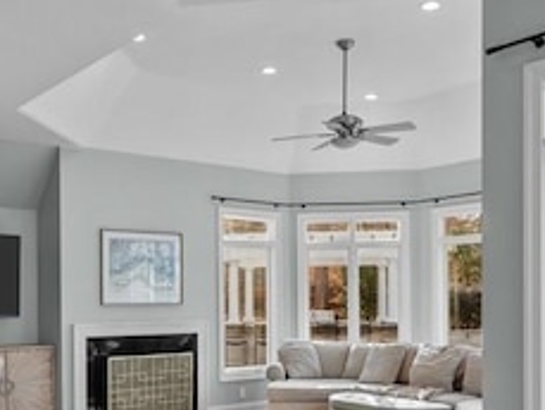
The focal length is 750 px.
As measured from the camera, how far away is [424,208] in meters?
8.73

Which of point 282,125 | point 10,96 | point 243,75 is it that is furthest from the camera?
point 282,125

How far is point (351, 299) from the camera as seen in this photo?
8896 mm

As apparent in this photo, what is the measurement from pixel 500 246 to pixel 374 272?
5.08 meters

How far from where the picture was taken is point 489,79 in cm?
404

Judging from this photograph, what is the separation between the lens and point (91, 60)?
16.7 feet

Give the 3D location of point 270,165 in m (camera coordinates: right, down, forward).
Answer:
(-0.05, -0.42, 8.94)

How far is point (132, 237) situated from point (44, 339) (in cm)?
139

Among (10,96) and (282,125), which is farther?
(282,125)

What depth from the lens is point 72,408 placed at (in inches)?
279

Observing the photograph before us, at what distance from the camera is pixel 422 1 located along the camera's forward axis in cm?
526

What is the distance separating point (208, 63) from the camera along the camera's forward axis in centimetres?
658

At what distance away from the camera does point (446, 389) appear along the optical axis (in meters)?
7.00

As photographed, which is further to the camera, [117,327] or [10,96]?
[117,327]

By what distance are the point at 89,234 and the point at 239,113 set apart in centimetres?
202

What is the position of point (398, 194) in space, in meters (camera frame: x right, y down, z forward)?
(1.43, -0.08, 8.88)

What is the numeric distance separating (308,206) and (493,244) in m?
5.22

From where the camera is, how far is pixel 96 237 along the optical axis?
752cm

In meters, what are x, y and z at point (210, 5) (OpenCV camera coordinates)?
(-0.34, -1.04, 4.22)

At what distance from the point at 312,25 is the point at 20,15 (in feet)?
7.24

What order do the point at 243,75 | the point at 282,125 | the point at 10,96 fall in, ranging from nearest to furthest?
the point at 10,96 < the point at 243,75 < the point at 282,125

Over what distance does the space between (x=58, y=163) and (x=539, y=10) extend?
16.1ft
